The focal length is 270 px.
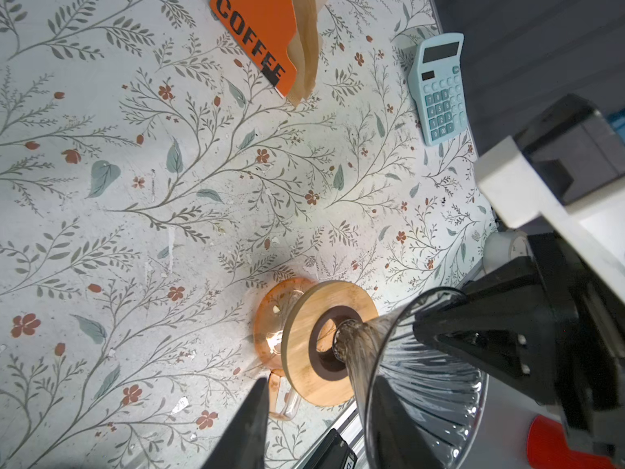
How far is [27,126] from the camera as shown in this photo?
224 millimetres

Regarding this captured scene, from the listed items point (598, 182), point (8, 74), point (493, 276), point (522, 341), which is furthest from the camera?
point (8, 74)

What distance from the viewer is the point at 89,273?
0.239 meters

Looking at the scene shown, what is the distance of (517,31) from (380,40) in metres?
0.259

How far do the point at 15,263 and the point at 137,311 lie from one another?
0.090 metres

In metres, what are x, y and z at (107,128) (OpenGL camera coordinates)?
(-0.182, 0.088, -0.249)

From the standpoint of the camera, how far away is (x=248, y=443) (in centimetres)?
6.8

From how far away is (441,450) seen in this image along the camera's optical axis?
16.9 centimetres

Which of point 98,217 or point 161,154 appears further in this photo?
point 161,154

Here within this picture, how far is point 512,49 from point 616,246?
0.527 m

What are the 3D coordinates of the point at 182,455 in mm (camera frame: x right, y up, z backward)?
(-125, -199, -267)

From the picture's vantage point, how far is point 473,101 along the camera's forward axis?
562 mm

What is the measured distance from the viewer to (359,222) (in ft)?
1.259

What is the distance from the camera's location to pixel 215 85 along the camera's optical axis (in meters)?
0.296

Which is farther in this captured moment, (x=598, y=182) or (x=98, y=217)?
(x=98, y=217)

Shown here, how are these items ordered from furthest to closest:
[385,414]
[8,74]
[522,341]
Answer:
[8,74]
[522,341]
[385,414]

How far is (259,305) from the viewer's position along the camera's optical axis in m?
0.295

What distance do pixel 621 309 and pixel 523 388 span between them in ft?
0.220

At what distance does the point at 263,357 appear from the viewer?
30.3 centimetres

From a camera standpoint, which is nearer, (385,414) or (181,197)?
(385,414)

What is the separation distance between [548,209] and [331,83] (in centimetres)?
32.1

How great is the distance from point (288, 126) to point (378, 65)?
19.0 cm

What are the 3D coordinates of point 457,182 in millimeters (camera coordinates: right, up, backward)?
(265, 89, -495)
